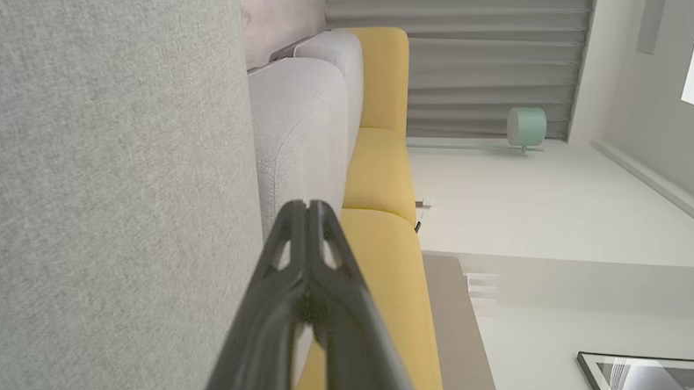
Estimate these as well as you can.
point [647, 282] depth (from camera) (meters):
2.07
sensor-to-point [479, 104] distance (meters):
3.67
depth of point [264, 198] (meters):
0.64
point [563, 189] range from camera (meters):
2.81
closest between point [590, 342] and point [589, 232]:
point [590, 342]
